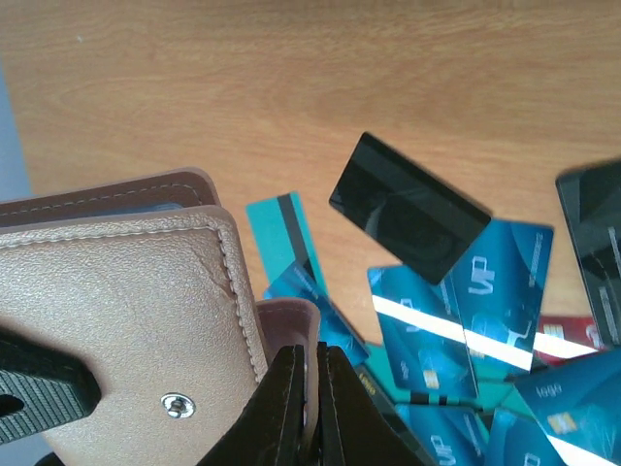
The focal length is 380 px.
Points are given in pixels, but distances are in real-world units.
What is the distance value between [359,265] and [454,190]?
0.078m

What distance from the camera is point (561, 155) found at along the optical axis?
0.560 feet

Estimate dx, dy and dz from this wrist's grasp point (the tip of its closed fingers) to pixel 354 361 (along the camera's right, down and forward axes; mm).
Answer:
(33, 60, 176)

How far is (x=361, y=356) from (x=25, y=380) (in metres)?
0.214

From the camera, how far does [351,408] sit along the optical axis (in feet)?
0.206

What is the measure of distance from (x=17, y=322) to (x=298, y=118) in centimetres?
19.3

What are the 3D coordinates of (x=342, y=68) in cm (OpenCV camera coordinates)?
(2.0, -9.3, 21.8)

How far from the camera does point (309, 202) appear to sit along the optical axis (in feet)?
0.846

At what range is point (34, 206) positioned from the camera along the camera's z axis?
3.30 inches

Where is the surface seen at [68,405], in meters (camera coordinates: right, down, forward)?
(-0.058, 0.042, 0.091)

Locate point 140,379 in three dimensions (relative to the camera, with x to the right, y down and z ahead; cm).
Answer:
(-4.1, 3.7, 9.3)

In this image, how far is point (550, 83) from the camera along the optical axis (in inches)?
6.52

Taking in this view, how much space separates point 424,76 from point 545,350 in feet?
0.511

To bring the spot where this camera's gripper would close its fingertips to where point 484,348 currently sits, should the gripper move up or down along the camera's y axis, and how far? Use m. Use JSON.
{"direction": "down", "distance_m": 0.033}

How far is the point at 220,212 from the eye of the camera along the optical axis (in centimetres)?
7.1

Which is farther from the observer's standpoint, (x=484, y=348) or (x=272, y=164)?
(x=272, y=164)

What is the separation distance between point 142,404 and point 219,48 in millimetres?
240

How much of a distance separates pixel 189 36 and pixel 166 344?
0.855 ft

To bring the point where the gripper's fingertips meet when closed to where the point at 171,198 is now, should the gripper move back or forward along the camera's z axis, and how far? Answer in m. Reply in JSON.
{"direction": "back", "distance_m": 0.017}

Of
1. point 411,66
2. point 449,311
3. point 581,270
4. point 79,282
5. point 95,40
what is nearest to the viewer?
point 79,282

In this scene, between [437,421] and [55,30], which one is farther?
[55,30]

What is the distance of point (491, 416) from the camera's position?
0.220m

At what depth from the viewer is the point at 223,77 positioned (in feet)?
0.887

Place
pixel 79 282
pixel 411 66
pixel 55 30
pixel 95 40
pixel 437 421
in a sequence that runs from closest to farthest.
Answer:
pixel 79 282, pixel 411 66, pixel 437 421, pixel 95 40, pixel 55 30

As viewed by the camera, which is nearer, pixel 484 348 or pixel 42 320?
pixel 42 320

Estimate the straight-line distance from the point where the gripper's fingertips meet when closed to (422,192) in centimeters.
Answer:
14.2

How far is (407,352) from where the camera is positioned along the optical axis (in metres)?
0.244
